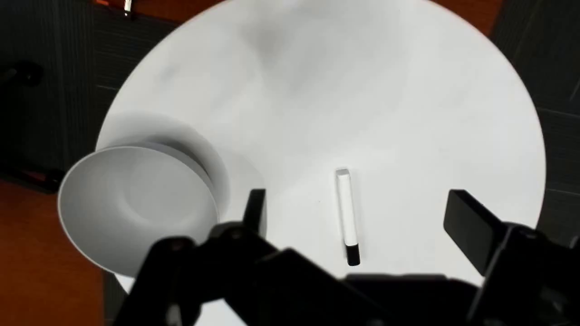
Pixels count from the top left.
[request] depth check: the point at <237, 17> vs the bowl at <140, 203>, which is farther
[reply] the bowl at <140, 203>
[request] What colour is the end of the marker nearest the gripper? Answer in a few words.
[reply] Black
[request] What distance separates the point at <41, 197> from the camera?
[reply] 119.7 cm
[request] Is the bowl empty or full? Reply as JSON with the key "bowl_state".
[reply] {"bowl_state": "empty"}
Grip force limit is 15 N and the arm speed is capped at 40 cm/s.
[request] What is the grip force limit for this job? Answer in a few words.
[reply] 15 N
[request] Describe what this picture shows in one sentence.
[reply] A robot gripper's dark fingers reach over a round white table that holds a bowl and a marker.
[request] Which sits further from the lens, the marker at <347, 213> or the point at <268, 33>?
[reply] the marker at <347, 213>
